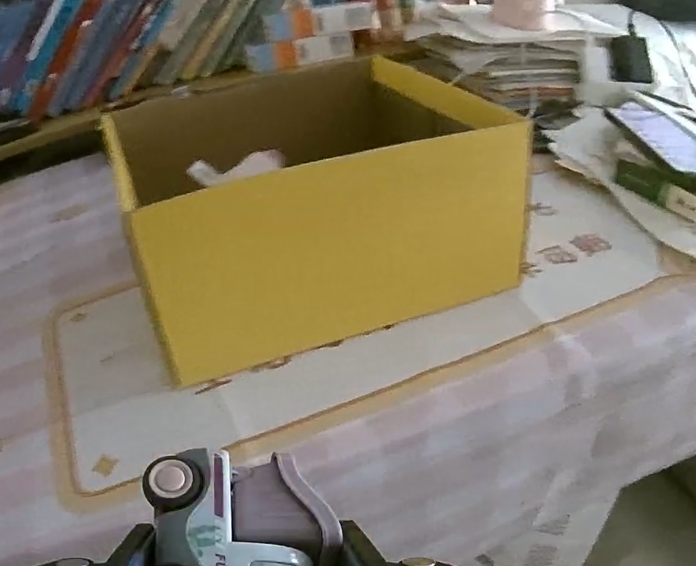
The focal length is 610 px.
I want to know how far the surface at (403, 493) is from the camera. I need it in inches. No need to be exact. The camera is 13 in from the surface at (403, 493).
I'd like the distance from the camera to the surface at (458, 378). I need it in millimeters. Its depth is about 342 mm.
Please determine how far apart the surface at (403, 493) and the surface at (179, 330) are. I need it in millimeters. It comes to 153 mm.
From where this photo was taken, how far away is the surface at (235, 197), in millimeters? Maybe 297 mm.
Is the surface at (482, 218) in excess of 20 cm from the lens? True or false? true
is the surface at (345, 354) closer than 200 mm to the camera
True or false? false
